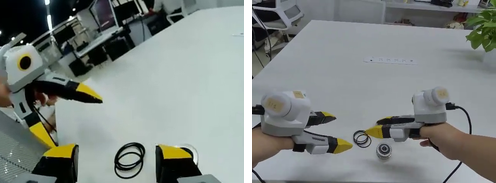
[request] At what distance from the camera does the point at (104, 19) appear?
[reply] 71.9 cm
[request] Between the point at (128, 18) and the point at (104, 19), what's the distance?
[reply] 171.9 cm
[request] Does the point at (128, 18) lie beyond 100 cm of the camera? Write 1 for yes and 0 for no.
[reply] 1
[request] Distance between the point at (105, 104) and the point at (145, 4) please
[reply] 315.7 cm
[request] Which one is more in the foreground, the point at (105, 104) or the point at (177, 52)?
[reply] The point at (105, 104)
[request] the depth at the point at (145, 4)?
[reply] 266.1 cm
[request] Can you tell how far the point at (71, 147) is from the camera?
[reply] 9.9 cm
